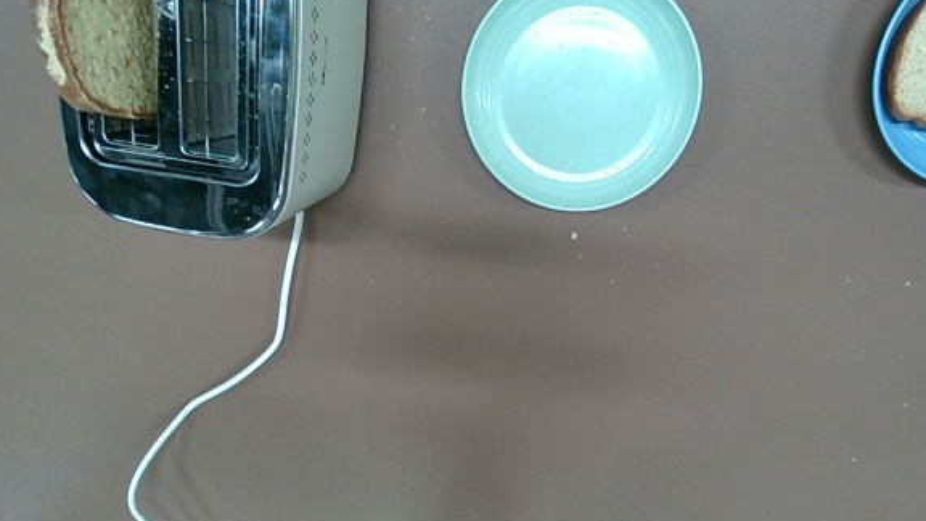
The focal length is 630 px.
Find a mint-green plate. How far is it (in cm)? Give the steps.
Position in the image: (582, 84)
Edges: (462, 86), (703, 86)
Apparent span = 703 - 462 = 241 px
Real span ~ 19.9 cm
Distance = focal length * real span / apparent span = 630 * 19.9 / 241 = 52.0 cm
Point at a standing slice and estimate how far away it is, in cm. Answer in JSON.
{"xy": [103, 20], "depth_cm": 35.7}
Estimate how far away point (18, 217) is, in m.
0.62
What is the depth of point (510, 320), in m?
0.62
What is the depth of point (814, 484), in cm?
65.4
